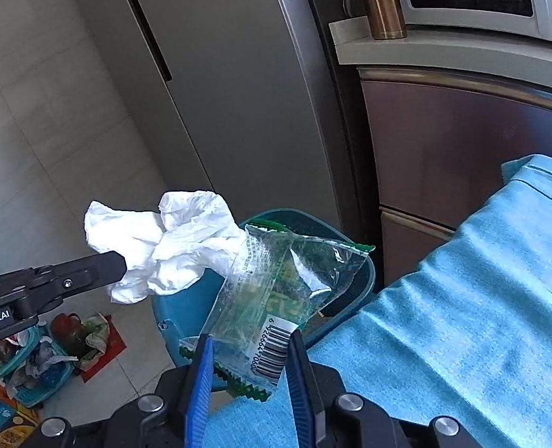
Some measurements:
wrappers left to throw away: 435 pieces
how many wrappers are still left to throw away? 435 pieces
Tell me whether the blue-clothed counter at <481, 320> is closer to the camera than pixel <490, 377>. (Y/N) N
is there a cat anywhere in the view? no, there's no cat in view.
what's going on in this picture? a gripper is at a clear plastic packet with a barcode while another gripper on the left is by some crumpled white material, with a teal bin behind them and a blue cloth to the right.
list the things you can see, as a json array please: ["clear plastic packet", "crumpled white material", "teal bin", "blue cloth", "tall grey appliance", "drawers", "countertop", "metal tumbler", "black grippers", "tiled floor"]
